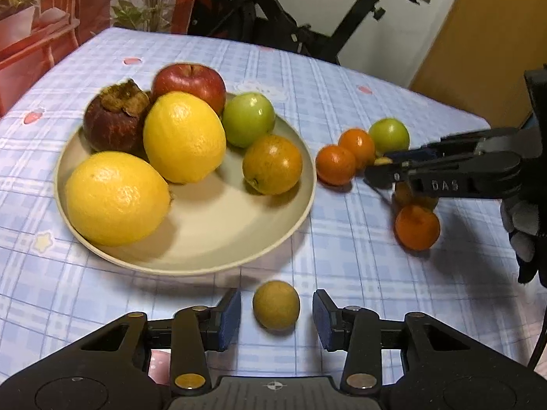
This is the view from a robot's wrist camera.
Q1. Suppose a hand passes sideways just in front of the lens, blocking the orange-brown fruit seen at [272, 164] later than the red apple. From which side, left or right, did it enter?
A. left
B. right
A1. A.

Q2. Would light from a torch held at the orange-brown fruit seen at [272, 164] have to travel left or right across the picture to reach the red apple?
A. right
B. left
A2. B.

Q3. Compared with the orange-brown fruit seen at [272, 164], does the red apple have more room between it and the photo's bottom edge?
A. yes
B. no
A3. A.

